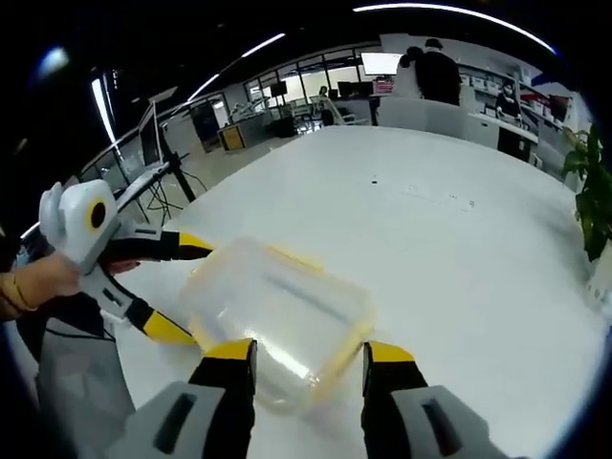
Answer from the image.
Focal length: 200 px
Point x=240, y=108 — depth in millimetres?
3918 mm
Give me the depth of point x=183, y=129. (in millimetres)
4126 mm
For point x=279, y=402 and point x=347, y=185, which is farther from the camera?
point x=347, y=185
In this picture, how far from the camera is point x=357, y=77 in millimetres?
3329 mm
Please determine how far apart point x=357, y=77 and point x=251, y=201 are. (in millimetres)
4890 mm
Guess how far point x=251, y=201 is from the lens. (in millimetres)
443 mm
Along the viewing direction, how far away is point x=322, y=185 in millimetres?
423 mm
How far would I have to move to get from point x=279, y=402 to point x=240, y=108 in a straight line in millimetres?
5395 mm
